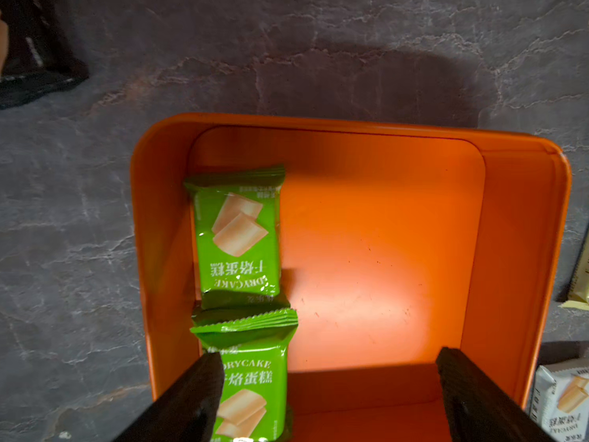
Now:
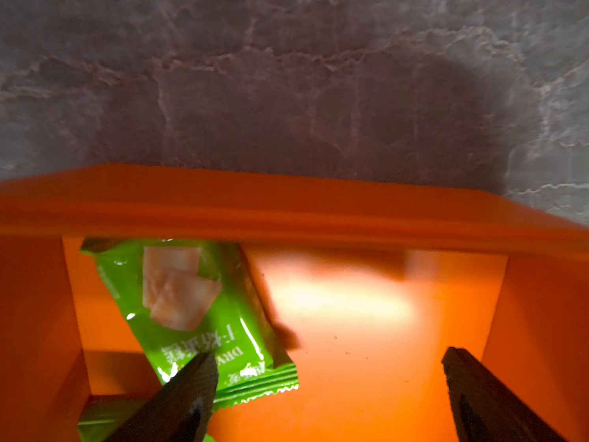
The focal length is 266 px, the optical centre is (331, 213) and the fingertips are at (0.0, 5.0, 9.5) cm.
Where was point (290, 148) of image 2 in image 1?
[337, 113]
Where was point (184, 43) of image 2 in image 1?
[273, 47]
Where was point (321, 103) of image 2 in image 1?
[357, 83]
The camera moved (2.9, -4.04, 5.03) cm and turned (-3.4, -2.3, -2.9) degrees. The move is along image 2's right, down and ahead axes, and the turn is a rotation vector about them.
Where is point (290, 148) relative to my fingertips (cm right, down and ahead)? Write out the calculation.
In image 1: (337, 113)
Lens distortion: small
Corrected for the turn = (337, 113) rotated by (3.4, 2.3, 2.9) degrees = (354, 95)
Disparity in x = 354 - 290 = 64 px
Pixels from centre = 354 - 331 = 23 px
Depth = (focal length * move right - pixels from centre * move ahead) / disparity = (266 * 2.9 - 23 * 5.03) / 64 = (771.4 - 115.69) / 64 = 655.71 / 64 = 10.2 cm
Right of the camera: about -1.6 cm
Down from the camera: about -2.3 cm
From the fingertips = (right, down, depth) - fingertips = (-1.6, -2.3, 10.2) - (0.0, 5.0, 9.5) = (-1.6, -7.3, 0.7) cm
If I closed now, would that point be between the fingertips? no
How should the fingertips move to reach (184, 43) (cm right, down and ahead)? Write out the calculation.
In image 1: (273, 47)
Lens distortion: small
Corrected for the turn = (273, 47) rotated by (3.4, 2.3, 2.9) degrees = (291, 23)
Disparity in x = 291 - 184 = 107 px
Pixels from centre = 291 - 331 = -40 px
Depth = (focal length * move right - pixels from centre * move ahead) / disparity = (266 * 2.9 - (-40) * 5.03) / 107 = (771.4 - (-201.2)) / 107 = 972.6 / 107 = 9.1 cm
Right of the camera: about -5.0 cm
Down from the camera: about -5.4 cm
From the fingertips = (right, down, depth) - fingertips = (-5.0, -5.4, 9.1) - (0.0, 5.0, 9.5) = (-5.0, -10.4, -0.4) cm
If I closed now, would that point be between the fingertips? no
